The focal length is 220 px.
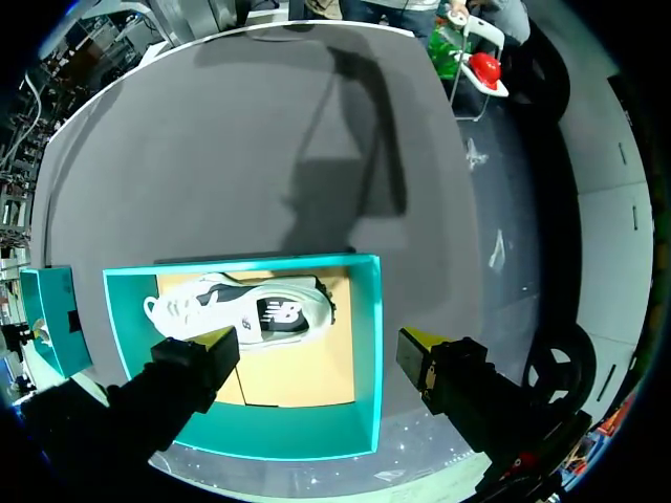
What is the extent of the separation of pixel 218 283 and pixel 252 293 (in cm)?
8.4

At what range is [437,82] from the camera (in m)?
0.38

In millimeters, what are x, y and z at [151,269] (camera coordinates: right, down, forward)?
(-205, 22, 197)

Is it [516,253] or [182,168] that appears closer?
[182,168]

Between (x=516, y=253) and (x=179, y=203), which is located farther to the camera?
(x=516, y=253)

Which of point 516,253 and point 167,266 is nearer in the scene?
point 167,266

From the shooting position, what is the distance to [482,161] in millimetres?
1264

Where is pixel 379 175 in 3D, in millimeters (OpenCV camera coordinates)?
(88, -132, 365)

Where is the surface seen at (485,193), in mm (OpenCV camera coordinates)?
(1133, -416, 1266)

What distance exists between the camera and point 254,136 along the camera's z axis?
345mm

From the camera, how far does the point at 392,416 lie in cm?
36.5

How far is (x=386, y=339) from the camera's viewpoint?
14.41 inches

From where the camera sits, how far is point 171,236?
33.1 cm

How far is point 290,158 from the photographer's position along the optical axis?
35.2 cm

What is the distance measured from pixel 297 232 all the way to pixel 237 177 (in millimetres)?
143

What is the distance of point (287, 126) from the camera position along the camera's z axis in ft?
1.15

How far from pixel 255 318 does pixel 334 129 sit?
0.34 metres

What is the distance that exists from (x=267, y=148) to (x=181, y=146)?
0.611ft

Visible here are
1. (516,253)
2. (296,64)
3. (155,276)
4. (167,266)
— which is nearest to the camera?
(167,266)

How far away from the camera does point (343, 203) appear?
1.180ft

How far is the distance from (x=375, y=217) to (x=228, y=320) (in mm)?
275

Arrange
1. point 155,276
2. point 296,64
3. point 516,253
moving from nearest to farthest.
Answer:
1. point 155,276
2. point 296,64
3. point 516,253

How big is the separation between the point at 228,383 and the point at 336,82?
62.8cm
